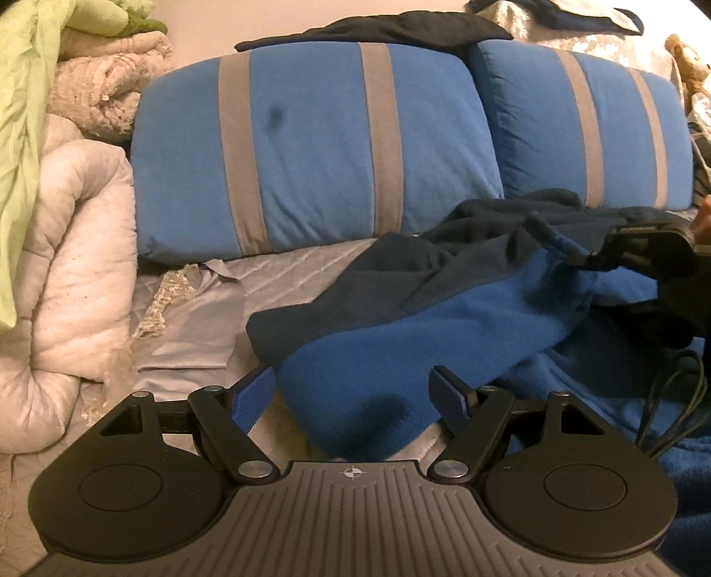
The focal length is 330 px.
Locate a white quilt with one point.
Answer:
(66, 266)

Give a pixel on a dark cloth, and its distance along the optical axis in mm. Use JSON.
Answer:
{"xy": [378, 26], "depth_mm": 395}

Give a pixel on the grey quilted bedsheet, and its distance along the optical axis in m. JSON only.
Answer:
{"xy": [289, 275], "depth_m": 0.432}

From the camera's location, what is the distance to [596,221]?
39.4cm

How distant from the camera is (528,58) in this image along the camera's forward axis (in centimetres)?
39.2

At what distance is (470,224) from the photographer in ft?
1.332

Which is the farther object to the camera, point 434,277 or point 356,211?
point 356,211

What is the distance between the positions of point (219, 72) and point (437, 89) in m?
0.320

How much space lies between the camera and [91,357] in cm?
27.7

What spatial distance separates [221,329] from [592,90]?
2.316 feet

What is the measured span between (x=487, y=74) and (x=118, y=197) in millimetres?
581

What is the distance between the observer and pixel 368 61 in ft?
1.289

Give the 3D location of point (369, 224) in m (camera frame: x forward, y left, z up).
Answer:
(0.464, -0.021, 0.103)

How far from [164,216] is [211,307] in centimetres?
14.9

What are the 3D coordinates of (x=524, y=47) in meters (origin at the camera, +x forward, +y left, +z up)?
(0.394, -0.296, 0.434)

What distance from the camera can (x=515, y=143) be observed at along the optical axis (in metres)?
0.439

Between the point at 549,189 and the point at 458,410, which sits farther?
the point at 549,189

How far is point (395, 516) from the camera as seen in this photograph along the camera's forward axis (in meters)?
0.048

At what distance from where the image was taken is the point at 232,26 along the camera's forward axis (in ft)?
1.906

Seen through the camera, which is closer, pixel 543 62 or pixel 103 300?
pixel 103 300

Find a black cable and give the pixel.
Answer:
[694,401]
